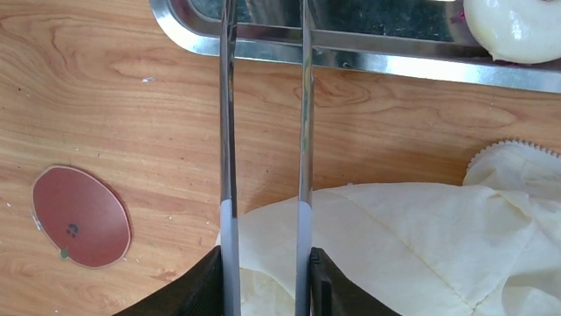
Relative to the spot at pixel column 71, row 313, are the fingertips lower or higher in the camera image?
higher

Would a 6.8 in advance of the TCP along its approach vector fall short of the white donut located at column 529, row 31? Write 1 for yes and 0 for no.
0

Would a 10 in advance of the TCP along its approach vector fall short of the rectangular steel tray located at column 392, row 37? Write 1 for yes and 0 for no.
0

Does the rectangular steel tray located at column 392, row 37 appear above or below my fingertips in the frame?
above

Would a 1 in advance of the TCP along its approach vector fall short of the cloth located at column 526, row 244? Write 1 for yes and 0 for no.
0

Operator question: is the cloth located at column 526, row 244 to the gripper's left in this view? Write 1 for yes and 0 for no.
0

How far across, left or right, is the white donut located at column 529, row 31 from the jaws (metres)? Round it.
right: 0.12

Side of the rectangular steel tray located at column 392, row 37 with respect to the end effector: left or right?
right

